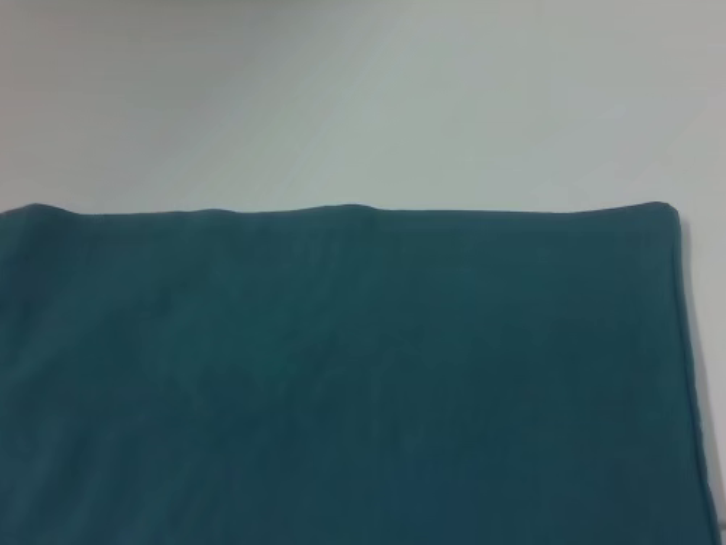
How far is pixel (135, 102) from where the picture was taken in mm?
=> 646mm
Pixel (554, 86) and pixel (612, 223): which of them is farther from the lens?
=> pixel (554, 86)
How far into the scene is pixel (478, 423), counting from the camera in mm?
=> 346mm
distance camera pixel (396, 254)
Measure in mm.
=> 448mm
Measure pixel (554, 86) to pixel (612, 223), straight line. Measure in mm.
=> 175mm
